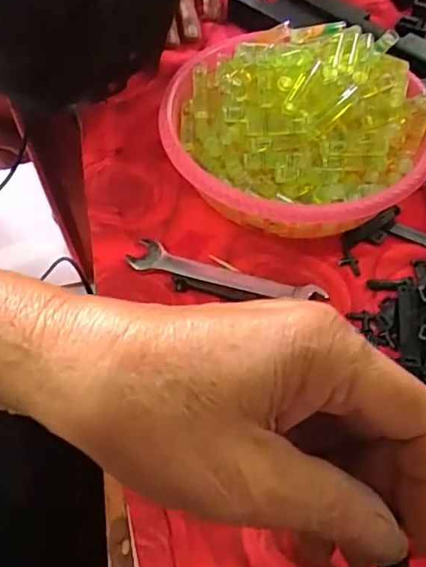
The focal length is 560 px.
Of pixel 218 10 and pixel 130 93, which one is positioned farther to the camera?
pixel 218 10

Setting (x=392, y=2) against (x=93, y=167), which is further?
(x=392, y=2)

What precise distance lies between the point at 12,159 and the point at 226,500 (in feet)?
1.948

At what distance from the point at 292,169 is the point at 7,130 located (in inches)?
16.89

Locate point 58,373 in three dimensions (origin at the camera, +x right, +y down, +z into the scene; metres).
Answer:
(-0.044, 0.025, 0.162)

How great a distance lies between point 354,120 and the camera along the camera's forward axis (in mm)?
349

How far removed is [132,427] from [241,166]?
220 mm

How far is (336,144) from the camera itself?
0.338 metres

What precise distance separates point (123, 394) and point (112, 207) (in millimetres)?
215

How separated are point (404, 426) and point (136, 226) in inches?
8.74

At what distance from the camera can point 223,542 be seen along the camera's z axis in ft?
0.852

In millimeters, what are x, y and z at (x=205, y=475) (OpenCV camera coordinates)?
(-2, 52, 158)

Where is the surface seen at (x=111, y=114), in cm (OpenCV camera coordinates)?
(-7.6, -12.6, 40.6)

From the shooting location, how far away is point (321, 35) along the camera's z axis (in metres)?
0.370

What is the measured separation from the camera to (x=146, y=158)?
38.0 centimetres

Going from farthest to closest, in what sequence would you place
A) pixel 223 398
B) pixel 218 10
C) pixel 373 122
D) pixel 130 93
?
1. pixel 218 10
2. pixel 130 93
3. pixel 373 122
4. pixel 223 398

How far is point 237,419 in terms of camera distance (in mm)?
160

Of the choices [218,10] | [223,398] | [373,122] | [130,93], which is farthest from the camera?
[218,10]

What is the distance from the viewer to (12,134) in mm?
636

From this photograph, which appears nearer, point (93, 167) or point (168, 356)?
point (168, 356)

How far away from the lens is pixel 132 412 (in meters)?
0.156

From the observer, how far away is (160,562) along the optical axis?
257 mm

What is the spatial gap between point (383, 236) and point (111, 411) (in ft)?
0.807
